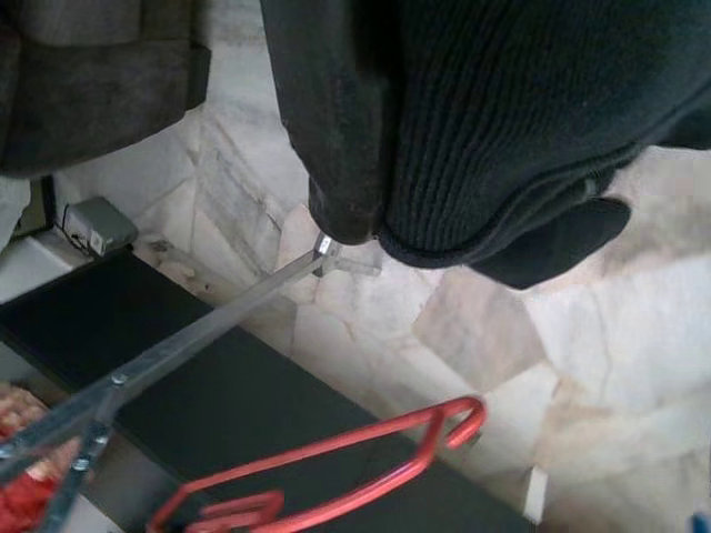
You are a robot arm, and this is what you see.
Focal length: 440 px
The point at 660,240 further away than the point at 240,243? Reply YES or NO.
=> NO
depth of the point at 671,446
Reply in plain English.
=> The depth is 85.1 centimetres.
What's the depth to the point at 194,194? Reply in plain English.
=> It's 114.6 centimetres away.
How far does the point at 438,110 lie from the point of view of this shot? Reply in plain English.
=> About 6.1 centimetres from the camera.
